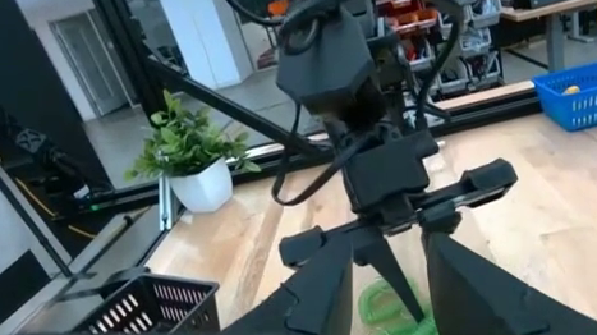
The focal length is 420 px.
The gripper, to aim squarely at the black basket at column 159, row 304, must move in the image down.
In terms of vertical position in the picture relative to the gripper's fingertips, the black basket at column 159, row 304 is further down.
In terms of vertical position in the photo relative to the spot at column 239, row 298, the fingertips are further up.
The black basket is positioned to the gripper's left.
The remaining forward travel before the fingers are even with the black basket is 239mm.
